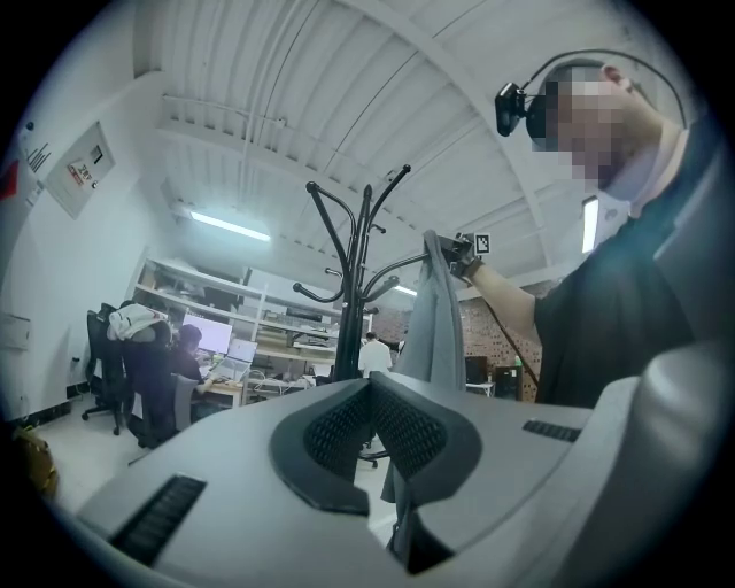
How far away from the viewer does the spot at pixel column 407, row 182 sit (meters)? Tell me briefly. Looks like 1.63 metres.
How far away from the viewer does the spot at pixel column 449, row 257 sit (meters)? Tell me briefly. Looks like 0.45 metres.
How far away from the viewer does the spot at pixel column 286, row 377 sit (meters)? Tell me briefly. Looks like 2.34 metres.
